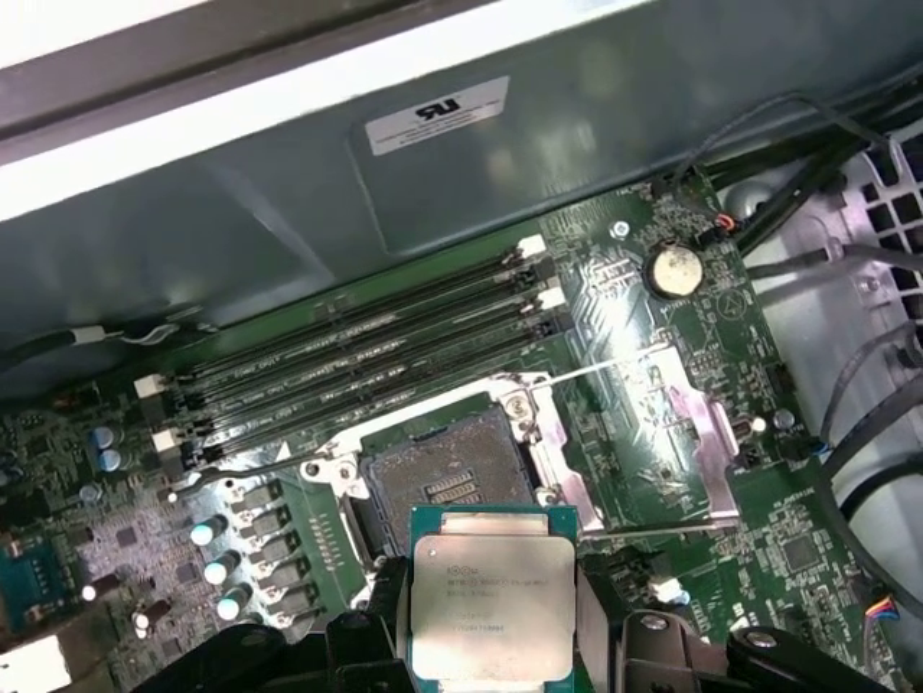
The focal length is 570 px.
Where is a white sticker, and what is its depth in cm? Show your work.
Pixel: (482, 101)
Edges: (370, 140), (506, 93)
Span in the image = sqrt((506 - 370)^2 + (140 - 93)^2) = 144 px
Real span: about 3.0 cm
Distance from the camera = focal length * real span / span in the image = 570 * 3.0 / 144 = 11.9 cm
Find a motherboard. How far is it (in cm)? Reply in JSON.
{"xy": [579, 357], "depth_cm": 22.8}
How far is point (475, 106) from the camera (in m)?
0.12
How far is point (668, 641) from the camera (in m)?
0.10
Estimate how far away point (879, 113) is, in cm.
23.2
